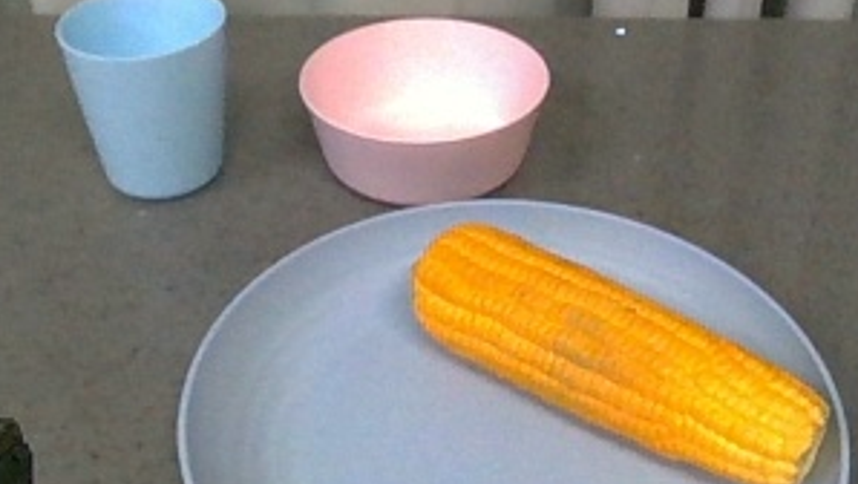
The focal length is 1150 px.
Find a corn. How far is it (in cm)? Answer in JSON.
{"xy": [562, 332], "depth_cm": 39.8}
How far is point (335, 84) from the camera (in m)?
0.585
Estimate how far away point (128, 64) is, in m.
0.500
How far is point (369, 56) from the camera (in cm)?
60.0
